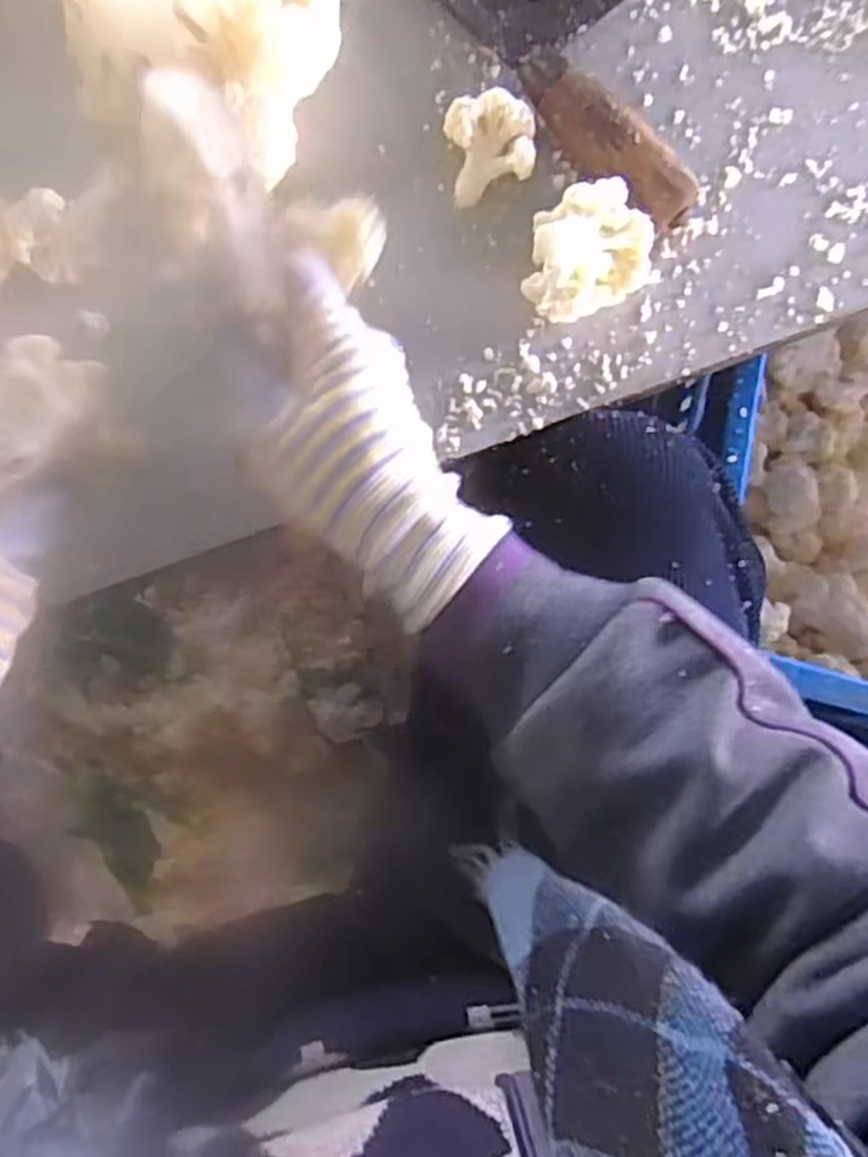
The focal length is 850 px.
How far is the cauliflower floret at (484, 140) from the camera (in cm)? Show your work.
Opposite edges: (470, 96), (470, 207)
Actual span ≈ 5.1 cm
Apparent span = 207 - 96 = 111 px
Depth = focal length · actual span / apparent span = 850 · 5.1 / 111 = 39.1 cm
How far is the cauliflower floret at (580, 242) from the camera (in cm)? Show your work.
Opposite edges: (581, 181), (580, 320)
Actual span ≈ 6.2 cm
Apparent span = √((581 - 580)² + (320 - 181)²) = 139 px
Depth = focal length · actual span / apparent span = 850 · 6.2 / 139 = 37.9 cm
